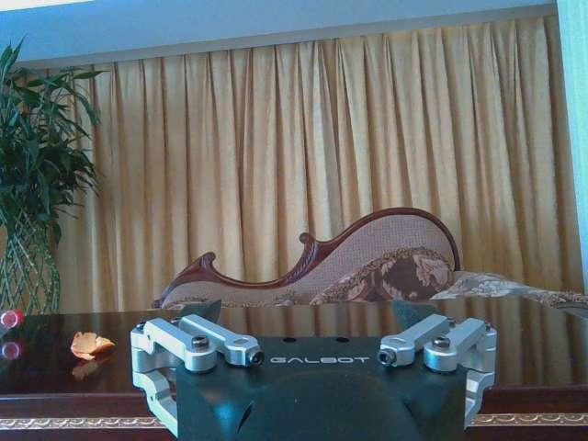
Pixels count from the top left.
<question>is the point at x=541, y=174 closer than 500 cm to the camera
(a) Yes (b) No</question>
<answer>(a) Yes</answer>
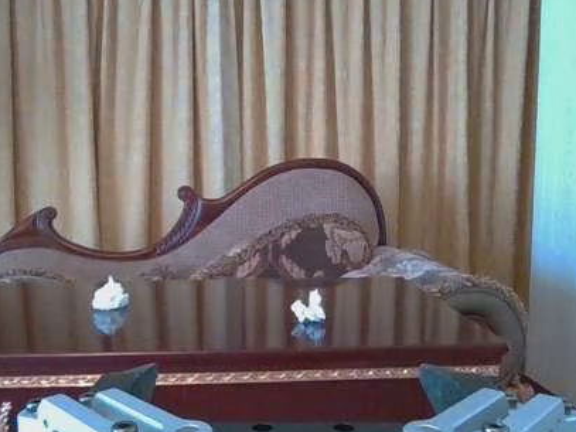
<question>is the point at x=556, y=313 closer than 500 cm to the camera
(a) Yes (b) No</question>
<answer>(a) Yes</answer>
